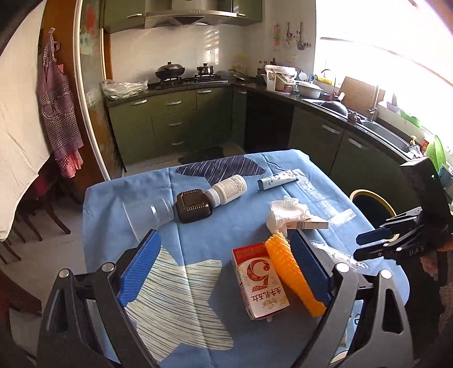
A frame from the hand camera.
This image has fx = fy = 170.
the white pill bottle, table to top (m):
0.046
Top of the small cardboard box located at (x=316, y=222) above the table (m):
0.045
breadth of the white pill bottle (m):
0.044
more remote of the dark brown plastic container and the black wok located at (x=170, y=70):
black wok
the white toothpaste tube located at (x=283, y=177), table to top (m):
0.029
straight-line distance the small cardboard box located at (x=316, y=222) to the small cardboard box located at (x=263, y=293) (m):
0.160
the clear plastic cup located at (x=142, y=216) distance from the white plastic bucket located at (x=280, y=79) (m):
1.264
